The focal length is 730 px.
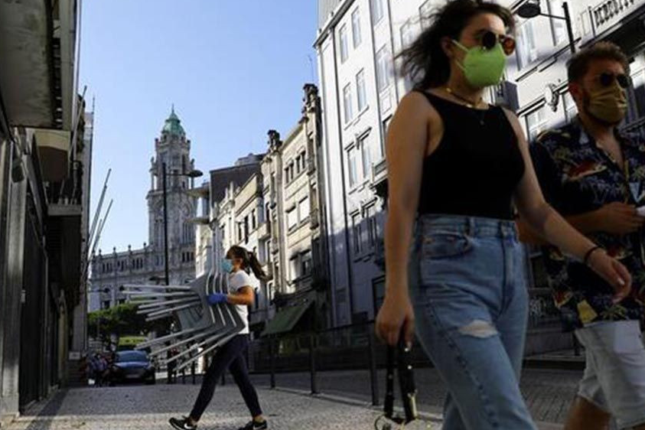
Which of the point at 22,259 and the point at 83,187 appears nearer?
the point at 22,259

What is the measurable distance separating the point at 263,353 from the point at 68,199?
12.9 metres

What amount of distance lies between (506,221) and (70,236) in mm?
18926

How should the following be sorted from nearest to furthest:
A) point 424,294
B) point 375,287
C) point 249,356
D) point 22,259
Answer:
1. point 424,294
2. point 22,259
3. point 375,287
4. point 249,356

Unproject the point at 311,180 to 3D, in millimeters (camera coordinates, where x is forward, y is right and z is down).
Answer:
(41743, -591, -1962)

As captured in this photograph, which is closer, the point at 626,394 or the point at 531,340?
the point at 626,394

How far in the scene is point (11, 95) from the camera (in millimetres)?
7598

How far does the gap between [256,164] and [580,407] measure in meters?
68.2

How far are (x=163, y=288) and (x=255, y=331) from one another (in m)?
44.5

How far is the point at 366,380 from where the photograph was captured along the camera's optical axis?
16303 mm

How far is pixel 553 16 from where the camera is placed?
1775cm

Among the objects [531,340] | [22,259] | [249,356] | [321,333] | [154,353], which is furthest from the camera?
[249,356]

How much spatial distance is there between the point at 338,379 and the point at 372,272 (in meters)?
15.1

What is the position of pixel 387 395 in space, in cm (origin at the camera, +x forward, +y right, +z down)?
(215, 19, 53)

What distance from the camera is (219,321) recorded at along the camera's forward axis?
7.26 meters

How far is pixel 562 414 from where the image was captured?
7341mm

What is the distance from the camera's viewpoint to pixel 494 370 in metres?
1.95

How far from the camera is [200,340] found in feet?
24.3

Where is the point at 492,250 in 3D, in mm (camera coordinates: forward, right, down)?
(2111, 499, 104)

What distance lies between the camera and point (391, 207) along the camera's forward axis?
6.81ft

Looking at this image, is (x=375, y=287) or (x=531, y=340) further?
(x=375, y=287)

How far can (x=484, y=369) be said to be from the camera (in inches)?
76.8

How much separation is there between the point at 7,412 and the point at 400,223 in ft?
26.8
